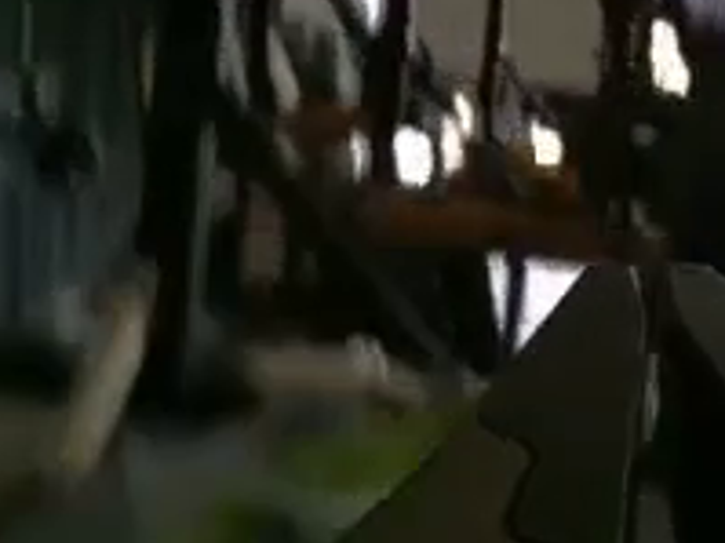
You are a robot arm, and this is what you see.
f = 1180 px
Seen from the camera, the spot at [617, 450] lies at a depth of 0.070 m.
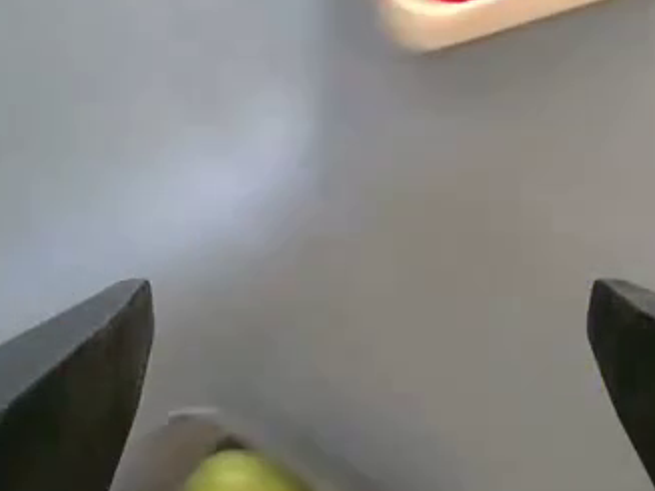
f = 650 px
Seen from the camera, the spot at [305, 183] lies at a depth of 0.336 m.
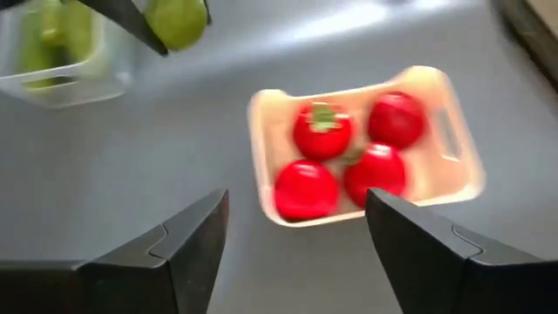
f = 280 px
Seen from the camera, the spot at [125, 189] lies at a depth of 0.347 m.
